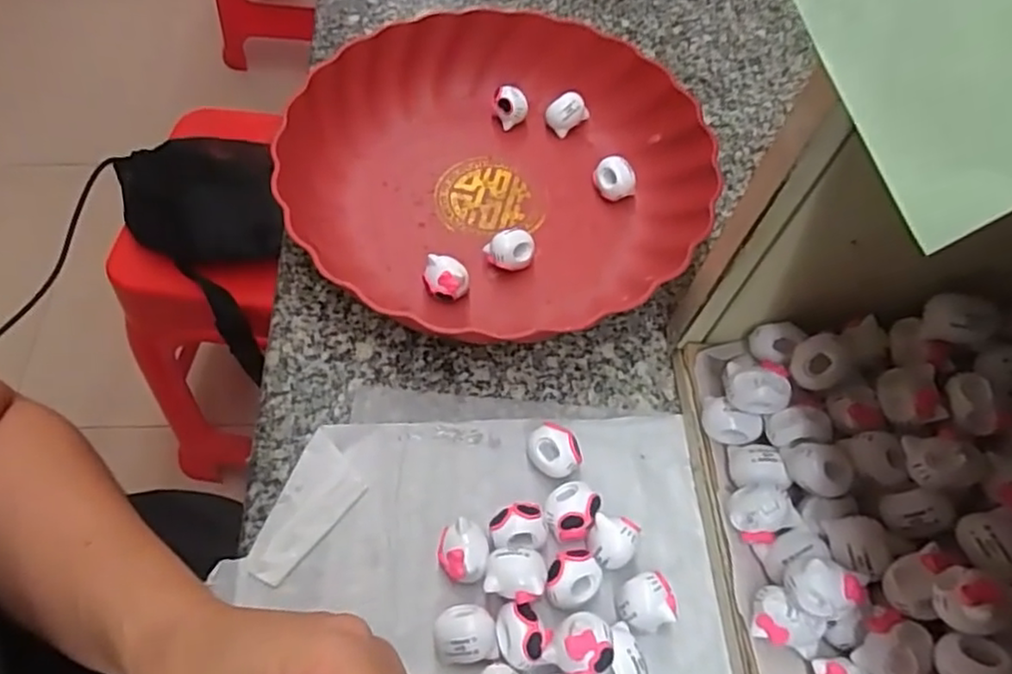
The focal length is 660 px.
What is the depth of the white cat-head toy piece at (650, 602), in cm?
27.7
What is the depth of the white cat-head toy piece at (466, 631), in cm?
27.2
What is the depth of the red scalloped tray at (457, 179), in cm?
39.5
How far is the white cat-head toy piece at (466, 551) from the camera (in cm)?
29.0
